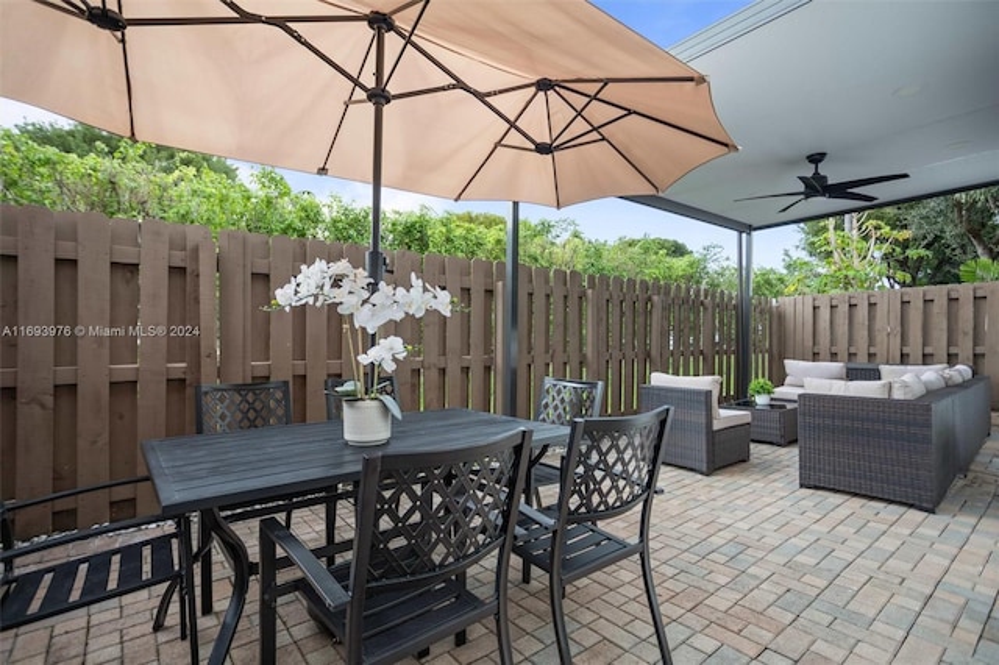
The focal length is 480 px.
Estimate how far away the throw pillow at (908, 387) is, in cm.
347.3
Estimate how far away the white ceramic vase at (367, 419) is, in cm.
190.8
